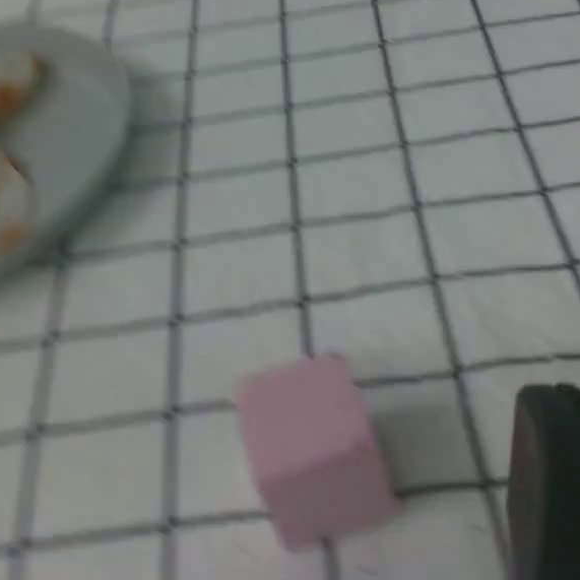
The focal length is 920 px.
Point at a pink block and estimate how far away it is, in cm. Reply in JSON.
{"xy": [316, 448], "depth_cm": 24.3}
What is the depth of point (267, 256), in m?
0.354
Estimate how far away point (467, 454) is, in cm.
27.5
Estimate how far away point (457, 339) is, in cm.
30.8
